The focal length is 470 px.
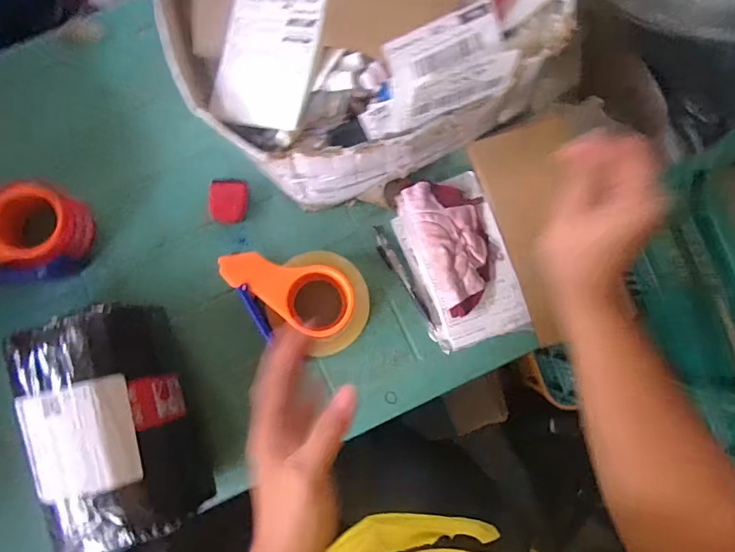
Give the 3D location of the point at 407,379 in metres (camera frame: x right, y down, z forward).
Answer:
(0.048, 0.124, 0.564)

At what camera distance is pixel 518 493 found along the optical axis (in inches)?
49.63

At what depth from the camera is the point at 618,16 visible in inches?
26.54

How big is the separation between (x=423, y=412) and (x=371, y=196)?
617 mm

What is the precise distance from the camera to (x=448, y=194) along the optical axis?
0.563m

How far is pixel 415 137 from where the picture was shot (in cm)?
44.7

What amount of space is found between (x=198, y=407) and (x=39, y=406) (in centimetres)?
15.7

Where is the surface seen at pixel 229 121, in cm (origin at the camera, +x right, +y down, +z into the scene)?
(-13.3, -14.9, 45.3)

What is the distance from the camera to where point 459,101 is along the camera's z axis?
429 millimetres

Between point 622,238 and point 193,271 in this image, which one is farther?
point 193,271

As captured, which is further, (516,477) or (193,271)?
(516,477)

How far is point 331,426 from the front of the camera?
28.4 cm

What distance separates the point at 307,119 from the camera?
0.449 metres

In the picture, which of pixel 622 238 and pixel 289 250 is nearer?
pixel 622 238

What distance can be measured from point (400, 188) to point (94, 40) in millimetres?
420

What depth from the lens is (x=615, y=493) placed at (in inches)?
13.40

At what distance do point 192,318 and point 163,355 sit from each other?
0.055 m

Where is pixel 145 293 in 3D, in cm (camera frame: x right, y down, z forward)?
(-26.1, 2.1, 55.1)

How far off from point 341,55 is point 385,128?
0.273 feet

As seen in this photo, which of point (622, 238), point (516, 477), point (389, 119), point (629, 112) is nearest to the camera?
point (622, 238)

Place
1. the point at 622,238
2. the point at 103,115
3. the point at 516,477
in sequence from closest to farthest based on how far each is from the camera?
the point at 622,238 < the point at 103,115 < the point at 516,477

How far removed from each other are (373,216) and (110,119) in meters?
0.355

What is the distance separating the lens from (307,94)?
437 mm
